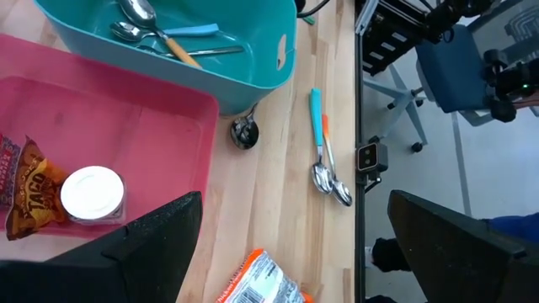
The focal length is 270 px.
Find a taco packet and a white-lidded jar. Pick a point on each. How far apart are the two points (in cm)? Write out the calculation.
Taco packet: pixel (20, 189), depth ≈ 20.3 cm
White-lidded jar: pixel (93, 194), depth ≈ 21.8 cm
Gap across the image ≈ 4.5 cm
Depth gap = 21.8 - 20.3 = 1.5 cm
Total distance = √(gap across the image² + depth gap²) = √(4.5² + 1.5²) = 4.7 cm
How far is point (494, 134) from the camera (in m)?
2.313
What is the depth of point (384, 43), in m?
0.758
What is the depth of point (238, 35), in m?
0.461
